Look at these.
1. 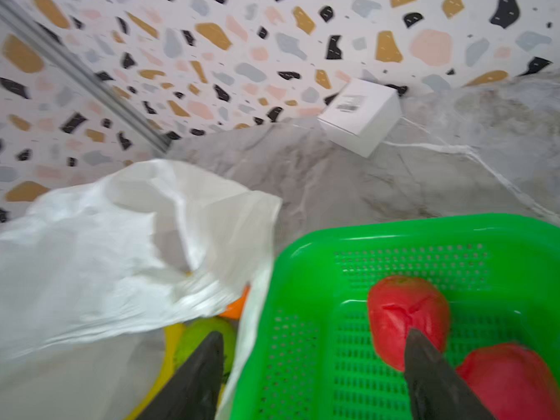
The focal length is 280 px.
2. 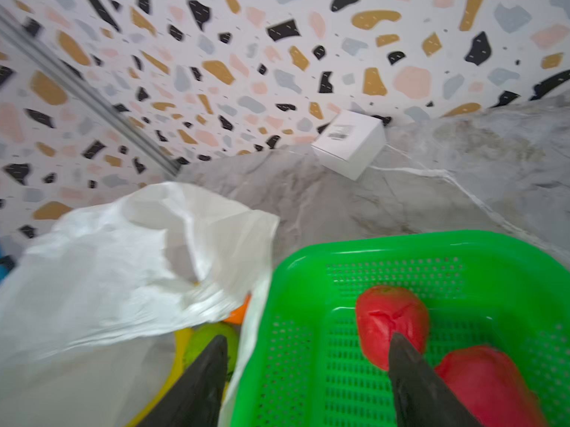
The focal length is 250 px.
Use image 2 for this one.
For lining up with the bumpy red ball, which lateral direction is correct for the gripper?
right
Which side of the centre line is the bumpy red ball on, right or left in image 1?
right
